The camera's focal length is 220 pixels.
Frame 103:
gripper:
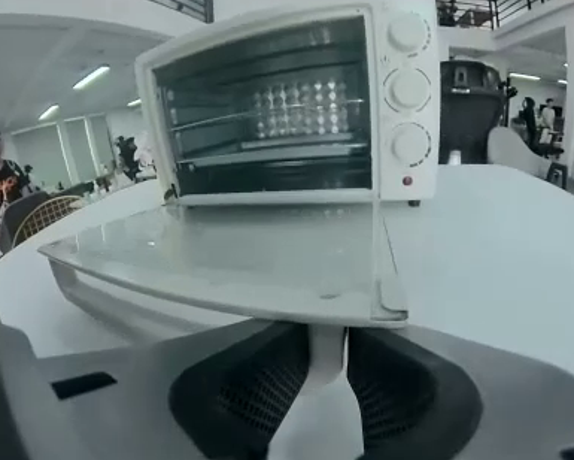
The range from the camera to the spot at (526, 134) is 203.6 cm.
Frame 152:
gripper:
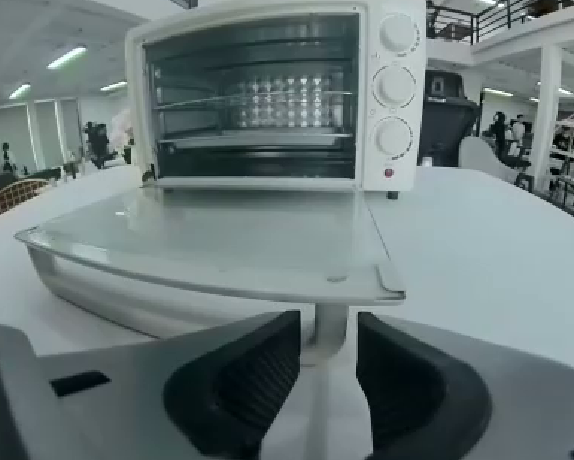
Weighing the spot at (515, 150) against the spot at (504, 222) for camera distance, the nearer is the spot at (504, 222).
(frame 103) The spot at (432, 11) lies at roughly 13.9 cm from the camera.
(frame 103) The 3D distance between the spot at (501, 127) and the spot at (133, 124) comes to 653.1 cm.
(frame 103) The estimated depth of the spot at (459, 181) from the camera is 36.1 cm.
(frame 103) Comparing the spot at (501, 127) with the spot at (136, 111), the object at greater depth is the spot at (136, 111).
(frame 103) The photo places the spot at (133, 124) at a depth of 464.0 cm.
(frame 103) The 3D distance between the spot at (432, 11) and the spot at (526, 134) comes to 412.7 cm.
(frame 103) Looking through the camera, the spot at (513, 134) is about 82.0 cm away.
